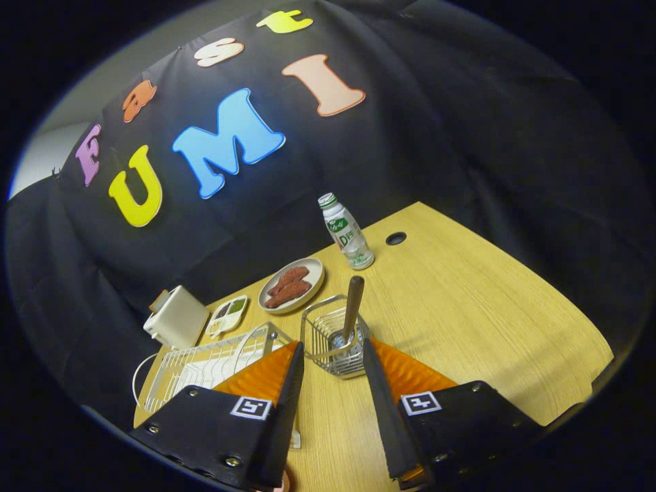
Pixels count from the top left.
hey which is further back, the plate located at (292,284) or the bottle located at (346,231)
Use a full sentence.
Out of the plate located at (292,284) and the bottle located at (346,231), the one further from the camera is the plate.
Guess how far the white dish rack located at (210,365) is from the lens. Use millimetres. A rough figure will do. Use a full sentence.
The range from the camera to the white dish rack located at (210,365) is 409 mm.
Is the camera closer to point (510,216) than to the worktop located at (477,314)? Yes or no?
no
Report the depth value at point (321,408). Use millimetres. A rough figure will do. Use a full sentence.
Point (321,408) lies at roughly 222 mm from the camera.
